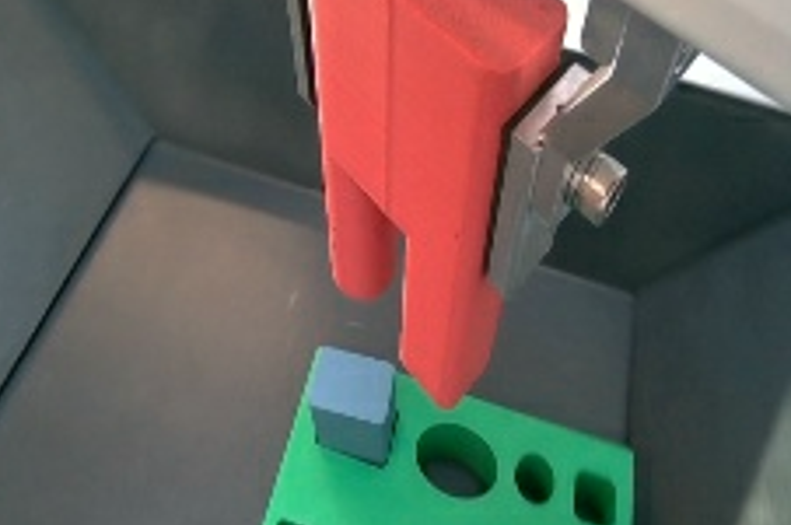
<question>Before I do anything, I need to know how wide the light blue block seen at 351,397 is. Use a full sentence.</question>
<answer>The light blue block seen at 351,397 is approximately 5.3 cm in width.</answer>
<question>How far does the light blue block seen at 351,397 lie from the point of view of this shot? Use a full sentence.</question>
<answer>The z-distance from the camera to the light blue block seen at 351,397 is 33.7 cm.</answer>
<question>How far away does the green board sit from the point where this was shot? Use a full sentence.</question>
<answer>From the viewpoint of this photo, the green board is 35.7 cm away.</answer>
